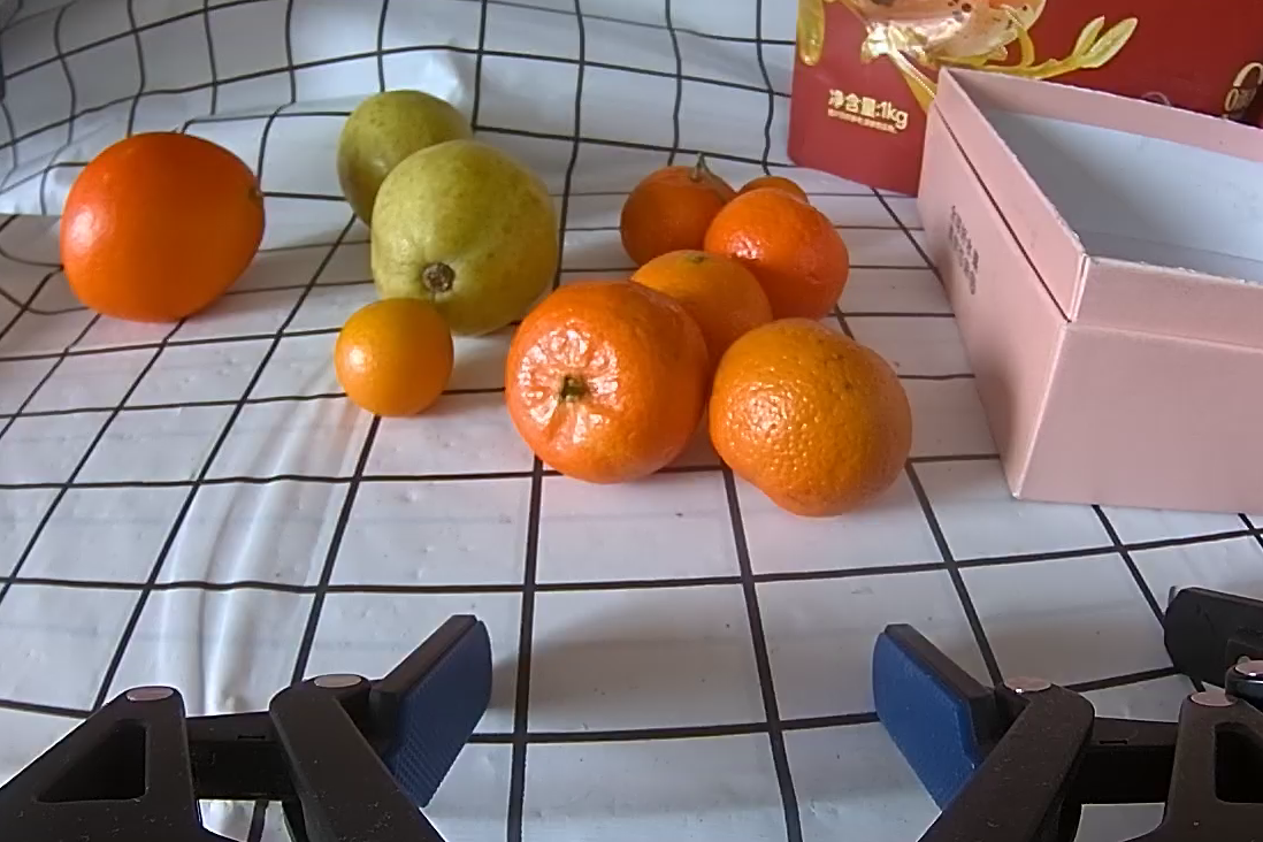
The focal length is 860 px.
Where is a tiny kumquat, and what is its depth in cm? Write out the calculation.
Pixel: (393, 354)
Opposite edges: (393, 299), (393, 416)
Span in the image = 416 - 299 = 117 px
Physical span ~ 3.1 cm
Depth = focal length * physical span / span in the image = 860 * 3.1 / 117 = 22.8 cm
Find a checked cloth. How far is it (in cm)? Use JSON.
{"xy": [102, 553], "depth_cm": 18.3}
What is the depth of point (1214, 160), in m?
0.326
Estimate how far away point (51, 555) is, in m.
0.181
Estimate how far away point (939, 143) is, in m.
0.311
